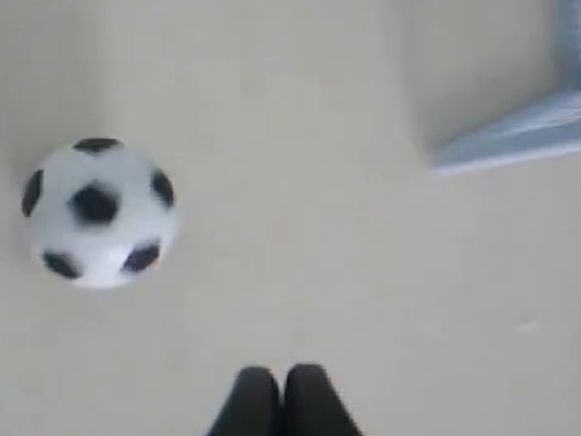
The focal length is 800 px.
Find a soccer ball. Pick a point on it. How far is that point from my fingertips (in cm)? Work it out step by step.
Where the fingertips would meet: at (286, 424), depth ≈ 12.0 cm
Soccer ball: at (98, 206), depth ≈ 19.1 cm
Ahead = object depth − fingertip depth = 19.1 − 12.0 = 7.1 cm
Right of the fingertips ≈ -4.5 cm
Down from the fingertips ≈ -3.3 cm
Total distance = √(ahead² + right² + down²) = √(7.1² + (-4.5)² + (-3.3)²) = 9.0 cm
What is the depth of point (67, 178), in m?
0.19
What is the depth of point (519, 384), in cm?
27.5
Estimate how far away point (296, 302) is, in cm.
22.7
